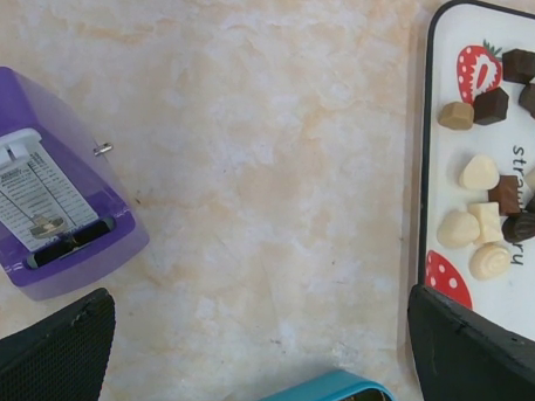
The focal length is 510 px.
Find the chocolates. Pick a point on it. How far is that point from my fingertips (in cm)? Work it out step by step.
Where the fingertips would meet: at (261, 299), depth ≈ 14.9 cm
Chocolates: at (512, 186), depth ≈ 43.4 cm
Ahead = object depth − fingertip depth = 43.4 − 14.9 = 28.5 cm
Right of the fingertips ≈ 21.6 cm
Down from the fingertips ≈ -6.0 cm
Distance = √(ahead² + right² + down²) = √(28.5² + 21.6² + (-6.0)²) = 36.3 cm
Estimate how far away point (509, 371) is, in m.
0.088
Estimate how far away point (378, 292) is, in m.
0.413
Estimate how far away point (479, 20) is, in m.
0.459
